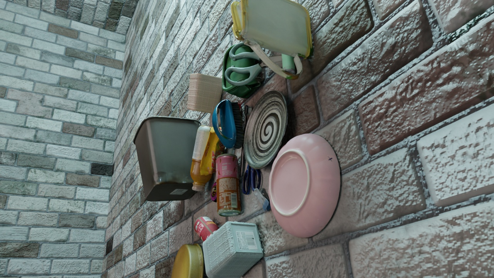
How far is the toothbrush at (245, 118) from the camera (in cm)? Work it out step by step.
Edges: (243, 103), (242, 177)
Actual size across the view ≈ 18.4 cm
Size in pixels = √((243 - 242)² + (177 - 103)²) = 74 px
Focal length ≈ 350 px
Distance = focal length · actual size / size in pixels = 350 · 18.4 / 74 = 87.0 cm
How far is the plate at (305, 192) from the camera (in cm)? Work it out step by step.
Edges: (305, 133), (305, 237)
Actual size across the view ≈ 19.1 cm
Size in pixels = 237 - 133 = 104 px
Distance = focal length · actual size / size in pixels = 350 · 19.1 / 104 = 64.3 cm
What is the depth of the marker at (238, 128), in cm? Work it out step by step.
Edges: (237, 102), (238, 148)
Actual size across the view ≈ 12.4 cm
Size in pixels = √((238 - 237)² + (148 - 102)²) = 46 px
Distance = focal length · actual size / size in pixels = 350 · 12.4 / 46 = 94.3 cm
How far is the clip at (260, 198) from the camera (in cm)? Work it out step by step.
Edges: (255, 188), (269, 210)
Actual size across the view ≈ 5.7 cm
Size in pixels = √((269 - 255)² + (210 - 188)²) = 26 px
Distance = focal length · actual size / size in pixels = 350 · 5.7 / 26 = 76.7 cm
